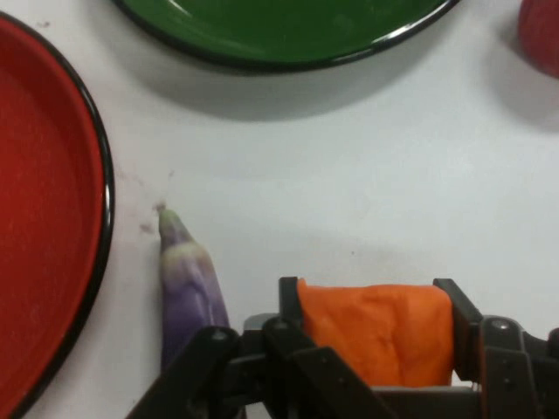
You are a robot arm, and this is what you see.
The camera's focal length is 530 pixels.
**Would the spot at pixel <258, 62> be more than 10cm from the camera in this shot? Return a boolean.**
true

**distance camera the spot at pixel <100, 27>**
roughly 29.0cm

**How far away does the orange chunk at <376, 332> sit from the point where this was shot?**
roughly 14.6cm

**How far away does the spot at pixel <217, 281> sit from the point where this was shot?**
roughly 23.3cm

